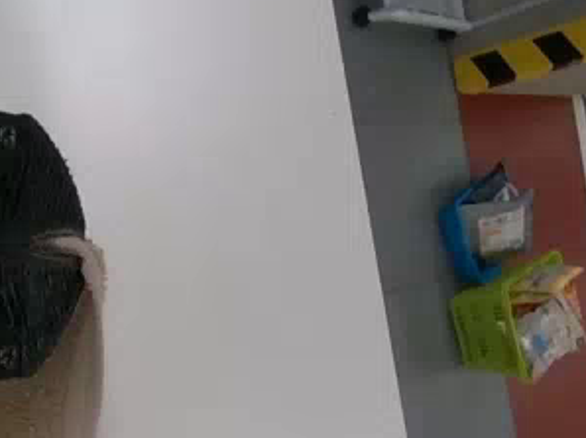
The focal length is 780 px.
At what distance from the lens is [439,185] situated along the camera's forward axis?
6.668ft

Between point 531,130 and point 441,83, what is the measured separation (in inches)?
21.60

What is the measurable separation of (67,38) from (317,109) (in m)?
0.152

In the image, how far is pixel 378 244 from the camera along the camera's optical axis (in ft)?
5.892

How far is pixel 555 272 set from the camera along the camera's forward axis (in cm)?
191.2

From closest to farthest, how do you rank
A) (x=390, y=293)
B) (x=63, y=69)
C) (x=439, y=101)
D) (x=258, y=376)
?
(x=63, y=69) → (x=258, y=376) → (x=390, y=293) → (x=439, y=101)

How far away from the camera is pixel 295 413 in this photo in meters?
0.390

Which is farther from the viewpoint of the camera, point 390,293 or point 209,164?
point 390,293

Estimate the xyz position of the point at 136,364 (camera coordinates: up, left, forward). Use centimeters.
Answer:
(-6.1, 6.5, 32.8)

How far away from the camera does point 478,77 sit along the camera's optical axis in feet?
7.011

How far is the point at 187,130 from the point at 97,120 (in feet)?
0.156

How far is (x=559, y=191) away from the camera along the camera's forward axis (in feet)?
8.531

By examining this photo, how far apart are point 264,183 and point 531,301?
1.608m

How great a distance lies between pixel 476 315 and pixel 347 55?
0.717 m

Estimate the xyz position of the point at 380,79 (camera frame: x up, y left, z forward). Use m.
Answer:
(0.342, -0.217, 1.899)

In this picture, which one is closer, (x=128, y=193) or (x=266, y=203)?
(x=128, y=193)

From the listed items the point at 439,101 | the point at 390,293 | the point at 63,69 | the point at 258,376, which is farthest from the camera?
the point at 439,101

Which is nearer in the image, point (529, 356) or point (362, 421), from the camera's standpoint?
point (362, 421)

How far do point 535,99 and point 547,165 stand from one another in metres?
0.227

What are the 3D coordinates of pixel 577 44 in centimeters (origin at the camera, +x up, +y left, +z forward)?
(44.4, -72.1, 192.6)

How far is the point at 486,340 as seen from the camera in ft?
6.276

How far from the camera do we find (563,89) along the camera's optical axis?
2473 millimetres

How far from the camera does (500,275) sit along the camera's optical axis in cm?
199.9
